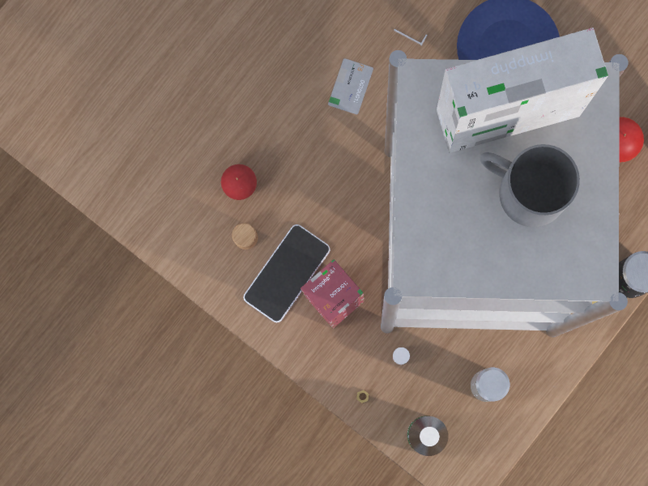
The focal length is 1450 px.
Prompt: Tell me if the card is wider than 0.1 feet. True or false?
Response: true

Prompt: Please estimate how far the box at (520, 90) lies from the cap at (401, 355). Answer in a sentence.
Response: The 3D distance between the box at (520, 90) and the cap at (401, 355) comes to 3 feet.

